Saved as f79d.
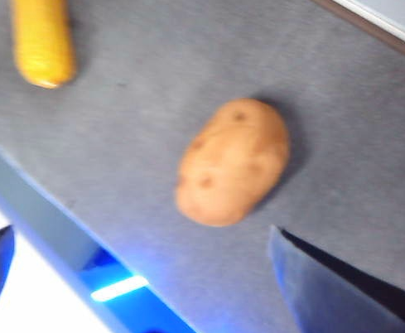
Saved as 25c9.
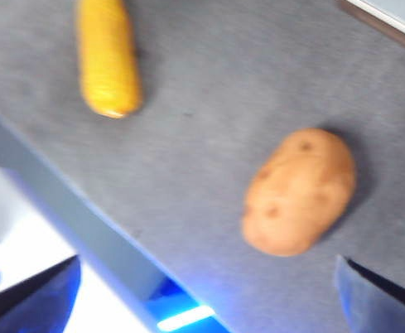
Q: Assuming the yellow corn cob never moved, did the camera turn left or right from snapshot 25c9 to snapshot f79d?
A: right
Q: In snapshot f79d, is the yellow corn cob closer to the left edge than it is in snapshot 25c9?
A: yes
